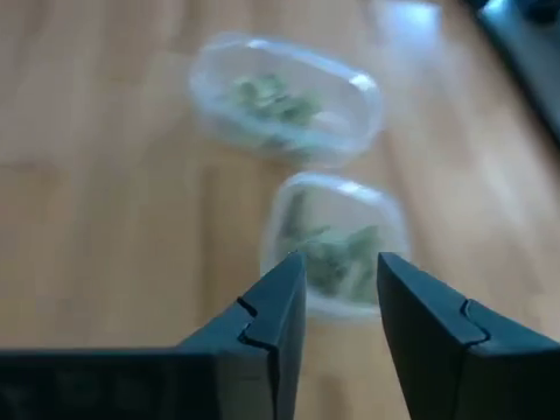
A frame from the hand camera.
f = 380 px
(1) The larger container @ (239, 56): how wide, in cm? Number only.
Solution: 14.6
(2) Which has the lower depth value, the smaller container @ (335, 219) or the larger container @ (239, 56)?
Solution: smaller container
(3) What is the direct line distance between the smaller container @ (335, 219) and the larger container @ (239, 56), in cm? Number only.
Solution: 17.4
